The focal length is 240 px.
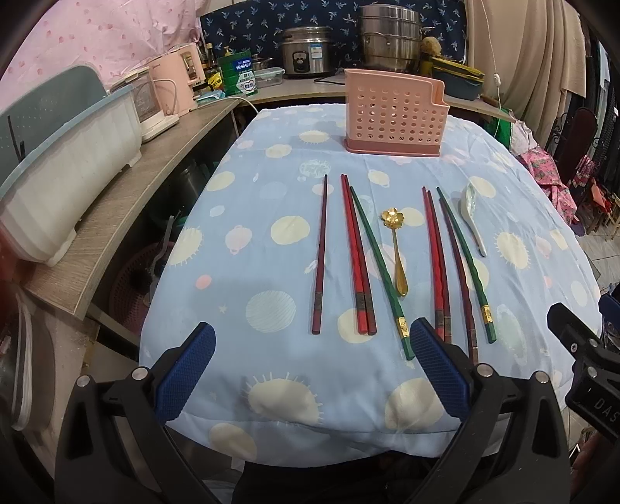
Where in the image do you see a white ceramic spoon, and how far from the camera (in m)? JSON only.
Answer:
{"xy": [469, 208], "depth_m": 0.281}

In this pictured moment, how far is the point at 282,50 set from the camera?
0.780 metres

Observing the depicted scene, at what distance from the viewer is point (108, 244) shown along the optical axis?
234 millimetres

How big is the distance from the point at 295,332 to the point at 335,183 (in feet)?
0.725

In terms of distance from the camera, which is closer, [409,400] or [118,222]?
[409,400]

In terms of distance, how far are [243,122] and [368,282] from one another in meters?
0.832

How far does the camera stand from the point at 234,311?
0.725ft

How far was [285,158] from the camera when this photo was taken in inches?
15.21

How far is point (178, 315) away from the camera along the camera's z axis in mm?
222

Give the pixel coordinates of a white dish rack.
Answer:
(66,171)

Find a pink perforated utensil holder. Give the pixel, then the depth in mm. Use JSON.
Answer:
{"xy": [395, 114], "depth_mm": 330}

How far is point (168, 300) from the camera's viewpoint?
0.767ft

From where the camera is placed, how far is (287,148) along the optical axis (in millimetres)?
408

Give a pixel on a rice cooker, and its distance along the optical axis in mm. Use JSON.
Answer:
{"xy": [306, 50], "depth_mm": 740}

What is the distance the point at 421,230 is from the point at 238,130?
771 mm

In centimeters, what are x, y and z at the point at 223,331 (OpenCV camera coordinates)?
(-8.4, 7.6, 20.8)

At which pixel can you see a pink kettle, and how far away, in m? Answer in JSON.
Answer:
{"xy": [180, 81], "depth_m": 0.536}

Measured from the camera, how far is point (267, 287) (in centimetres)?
23.6

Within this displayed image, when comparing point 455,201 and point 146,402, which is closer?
point 146,402

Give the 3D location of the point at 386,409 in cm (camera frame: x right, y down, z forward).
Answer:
(6.0, 12.6, 15.3)

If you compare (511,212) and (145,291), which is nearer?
(511,212)

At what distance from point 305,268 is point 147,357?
0.668ft

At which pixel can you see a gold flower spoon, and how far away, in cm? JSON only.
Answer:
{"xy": [397, 248], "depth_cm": 25.5}
